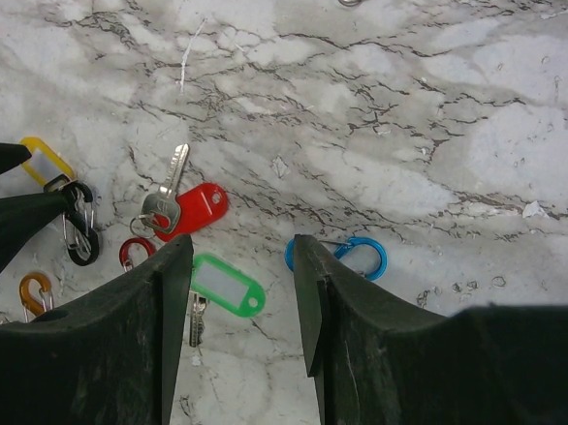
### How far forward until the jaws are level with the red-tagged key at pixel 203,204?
5.2 centimetres.

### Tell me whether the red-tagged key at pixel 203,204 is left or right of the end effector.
Left.

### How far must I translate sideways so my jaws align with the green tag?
Left by 1.4 centimetres.

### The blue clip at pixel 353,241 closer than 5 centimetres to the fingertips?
No.

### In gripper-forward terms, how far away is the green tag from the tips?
1.7 centimetres.

